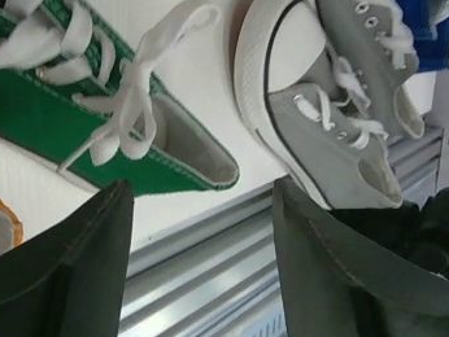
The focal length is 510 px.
Query: Which side of the grey shoe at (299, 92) would you tap to send it toward the middle of the picture, right or left?
Result: right
Query: To approach the grey shoe, should a gripper at the image's centre head right or left in the picture?
Result: right
